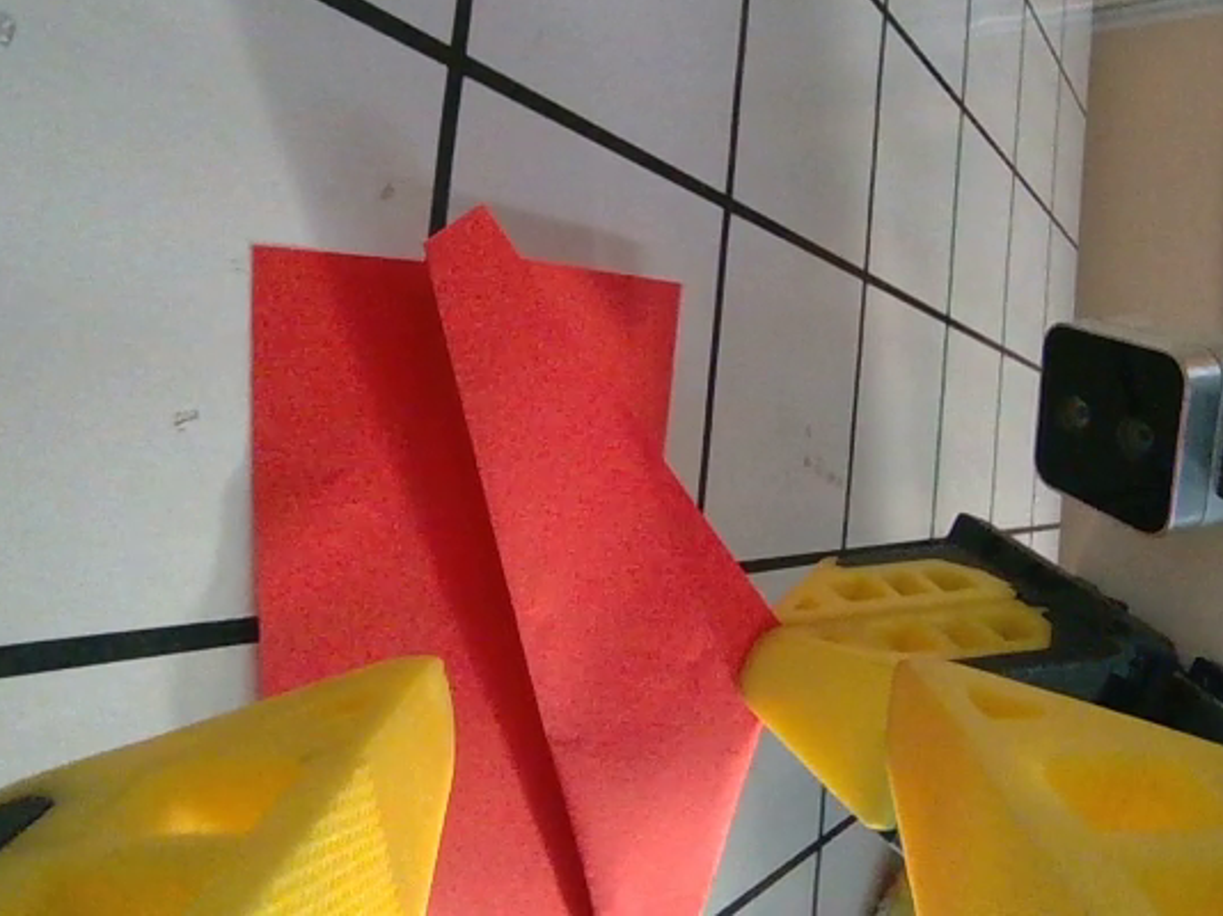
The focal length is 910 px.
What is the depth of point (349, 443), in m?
0.15
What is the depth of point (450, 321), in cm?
15.5
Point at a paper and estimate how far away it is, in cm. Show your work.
Position in the image: (502, 566)
Edges: (256, 573), (726, 558)
Size in pixels = √((726 − 256)² + (573 − 558)²) = 470 px
Actual size ≈ 8.4 cm
Depth = focal length × actual size ÷ size in pixels = 910 × 8.4 ÷ 470 = 16.3 cm
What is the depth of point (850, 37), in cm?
31.1
